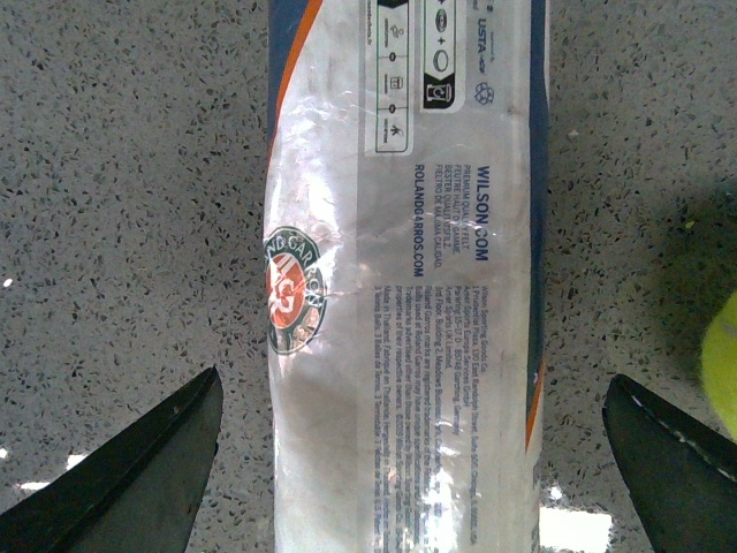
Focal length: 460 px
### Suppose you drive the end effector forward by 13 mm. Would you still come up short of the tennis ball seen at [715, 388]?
yes

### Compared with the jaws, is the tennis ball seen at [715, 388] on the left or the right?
right

